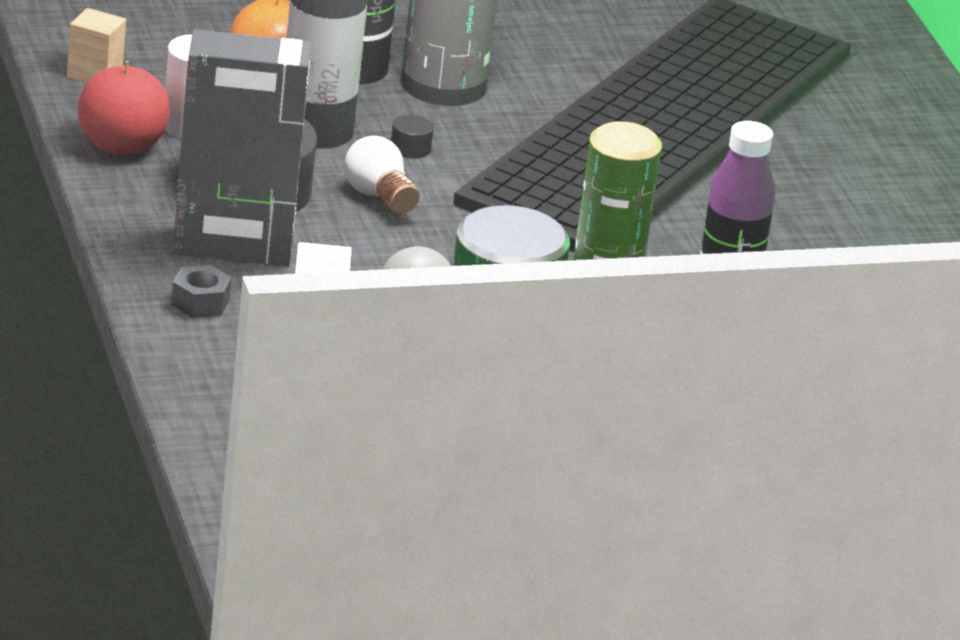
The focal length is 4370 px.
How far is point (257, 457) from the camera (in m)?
2.751
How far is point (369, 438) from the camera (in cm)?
276.6
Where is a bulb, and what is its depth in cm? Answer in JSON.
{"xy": [380, 173], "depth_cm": 333.2}
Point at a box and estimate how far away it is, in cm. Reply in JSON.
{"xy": [241, 147], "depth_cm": 321.2}
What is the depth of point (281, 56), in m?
3.184
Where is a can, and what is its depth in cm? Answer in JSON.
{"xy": [618, 192], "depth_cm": 320.6}
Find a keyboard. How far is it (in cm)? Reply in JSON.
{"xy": [669, 98], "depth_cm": 351.7}
